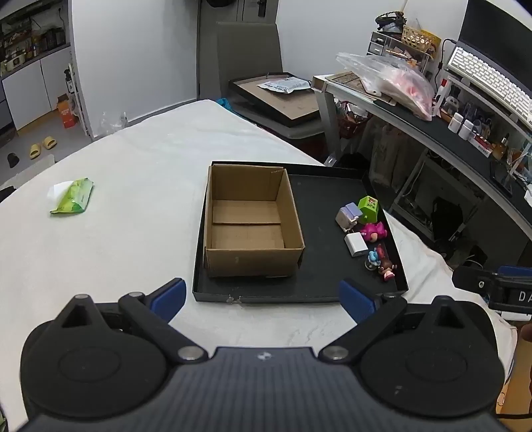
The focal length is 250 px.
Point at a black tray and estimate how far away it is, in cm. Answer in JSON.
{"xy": [320, 189], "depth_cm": 59.9}
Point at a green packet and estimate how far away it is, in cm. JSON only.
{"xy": [74, 201], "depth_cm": 46.1}
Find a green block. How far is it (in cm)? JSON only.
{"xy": [368, 204], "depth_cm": 52.0}
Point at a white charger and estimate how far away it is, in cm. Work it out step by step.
Pixel: (357, 246)
Edges: (351, 232), (361, 255)
Span in the image = √((361 − 351)² + (255 − 232)²) = 25 px
True span ≈ 5.1 cm
Depth = focal length × true span ÷ span in the image = 250 × 5.1 ÷ 25 = 51.0 cm
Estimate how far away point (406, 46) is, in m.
0.552
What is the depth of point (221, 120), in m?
0.785
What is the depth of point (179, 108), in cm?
84.0
